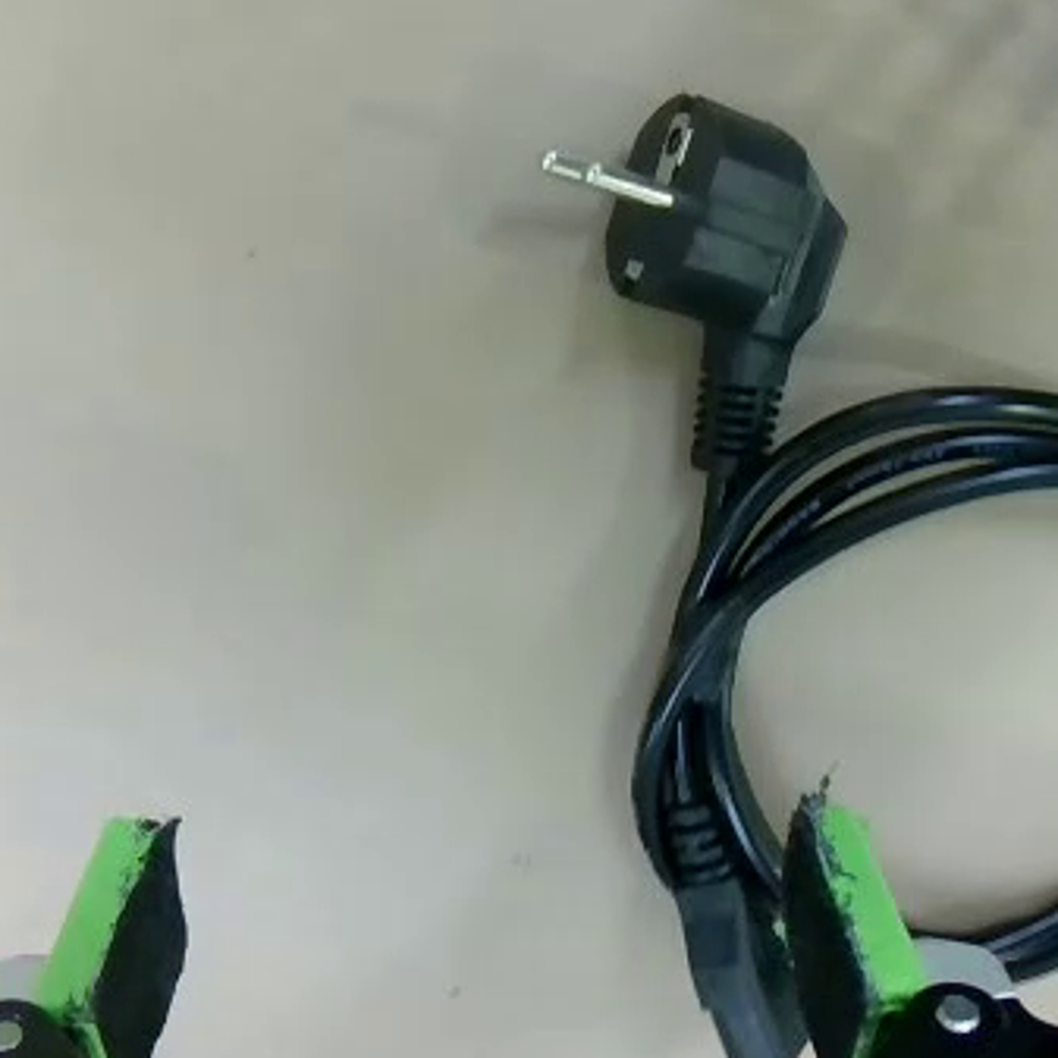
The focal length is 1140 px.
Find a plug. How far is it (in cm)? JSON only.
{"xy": [726, 230], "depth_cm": 18.1}
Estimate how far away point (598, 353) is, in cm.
21.6
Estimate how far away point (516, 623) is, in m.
0.227
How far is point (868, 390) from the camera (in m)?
0.220
